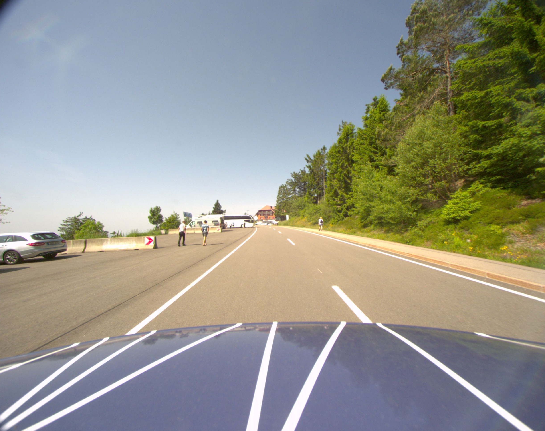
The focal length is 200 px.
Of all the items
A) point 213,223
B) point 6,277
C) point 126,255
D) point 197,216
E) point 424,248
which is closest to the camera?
point 6,277

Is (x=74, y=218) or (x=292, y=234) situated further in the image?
(x=74, y=218)

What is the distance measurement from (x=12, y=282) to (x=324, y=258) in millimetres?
10748

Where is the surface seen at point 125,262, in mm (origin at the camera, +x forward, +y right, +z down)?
(9165, -6625, 2126)

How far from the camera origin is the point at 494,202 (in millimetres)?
9254

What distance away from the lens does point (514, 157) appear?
922 centimetres

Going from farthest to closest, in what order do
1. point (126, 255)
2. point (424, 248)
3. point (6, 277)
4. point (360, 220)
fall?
point (360, 220) > point (126, 255) > point (424, 248) > point (6, 277)

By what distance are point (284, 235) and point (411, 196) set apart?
11477 millimetres

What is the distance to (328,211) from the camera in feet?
121

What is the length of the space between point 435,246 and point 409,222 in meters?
3.71

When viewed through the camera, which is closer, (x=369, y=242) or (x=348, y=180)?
(x=369, y=242)

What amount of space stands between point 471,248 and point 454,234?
1693mm

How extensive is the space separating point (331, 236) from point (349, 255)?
8.70 m

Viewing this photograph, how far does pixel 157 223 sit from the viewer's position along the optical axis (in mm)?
33135

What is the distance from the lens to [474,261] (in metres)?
7.22

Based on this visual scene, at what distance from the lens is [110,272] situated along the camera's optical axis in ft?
23.8

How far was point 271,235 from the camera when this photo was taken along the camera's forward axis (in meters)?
22.3

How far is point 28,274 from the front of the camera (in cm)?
763

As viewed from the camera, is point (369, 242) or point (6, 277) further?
point (369, 242)

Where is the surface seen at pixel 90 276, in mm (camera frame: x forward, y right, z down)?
(6893, -6167, 2065)

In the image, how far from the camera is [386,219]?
1465 cm

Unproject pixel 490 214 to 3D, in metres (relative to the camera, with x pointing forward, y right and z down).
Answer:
(8.62, 9.44, -0.04)

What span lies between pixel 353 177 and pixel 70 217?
104 meters
